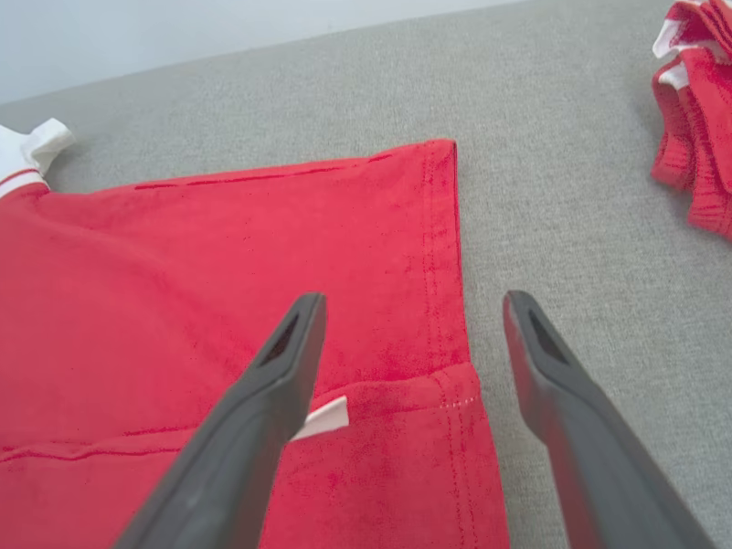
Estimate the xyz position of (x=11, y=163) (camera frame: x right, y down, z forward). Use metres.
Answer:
(-0.246, -0.078, 0.339)

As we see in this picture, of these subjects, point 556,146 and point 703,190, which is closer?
point 703,190

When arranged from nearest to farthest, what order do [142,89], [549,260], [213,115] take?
1. [549,260]
2. [213,115]
3. [142,89]

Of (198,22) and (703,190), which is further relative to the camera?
(198,22)

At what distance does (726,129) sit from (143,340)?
288 millimetres

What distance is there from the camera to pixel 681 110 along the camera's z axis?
0.680 ft

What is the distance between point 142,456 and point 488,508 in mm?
141

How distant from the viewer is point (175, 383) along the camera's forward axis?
21.6cm

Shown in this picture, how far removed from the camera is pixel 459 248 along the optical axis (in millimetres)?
220

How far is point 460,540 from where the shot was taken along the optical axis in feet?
0.509

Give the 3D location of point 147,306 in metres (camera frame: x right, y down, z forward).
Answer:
(-0.110, 0.016, 0.246)

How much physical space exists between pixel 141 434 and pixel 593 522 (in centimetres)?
20.0

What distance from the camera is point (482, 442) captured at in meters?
0.167

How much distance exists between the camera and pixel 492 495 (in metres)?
0.158

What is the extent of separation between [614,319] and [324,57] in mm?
309

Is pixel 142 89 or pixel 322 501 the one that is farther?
pixel 142 89

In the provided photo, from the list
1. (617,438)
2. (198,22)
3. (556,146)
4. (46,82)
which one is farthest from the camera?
(46,82)

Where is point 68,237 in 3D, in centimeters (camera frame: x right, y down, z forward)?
(-17.6, -2.3, 29.0)

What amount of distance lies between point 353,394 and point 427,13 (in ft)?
1.673

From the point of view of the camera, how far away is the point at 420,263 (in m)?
0.220

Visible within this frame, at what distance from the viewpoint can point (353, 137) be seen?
0.289m

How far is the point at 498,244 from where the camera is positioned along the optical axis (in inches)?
8.62

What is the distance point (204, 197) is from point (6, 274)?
12.0cm
